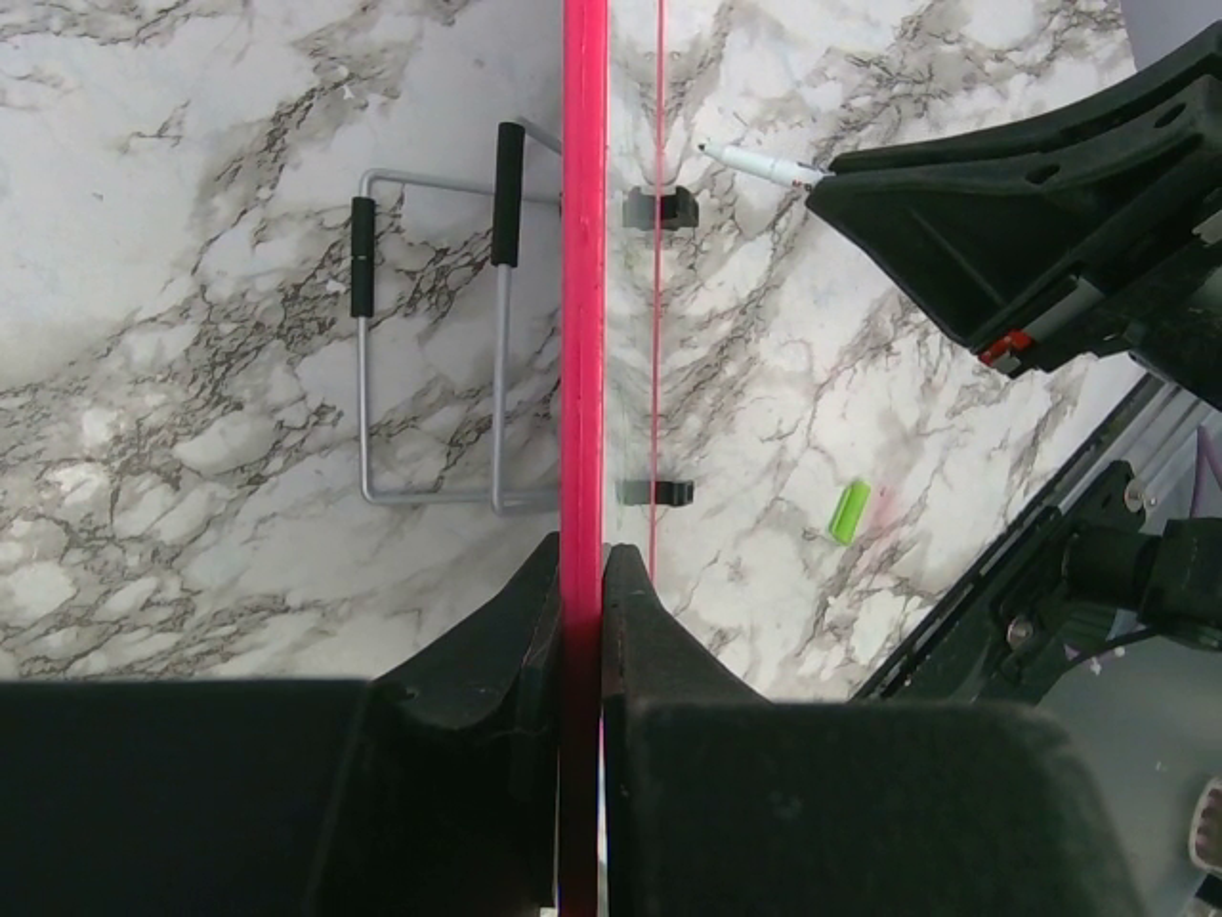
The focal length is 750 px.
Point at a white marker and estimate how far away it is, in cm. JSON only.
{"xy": [787, 172], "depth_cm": 28.1}
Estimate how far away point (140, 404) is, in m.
0.31
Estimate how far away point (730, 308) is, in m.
0.44
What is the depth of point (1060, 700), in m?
0.63
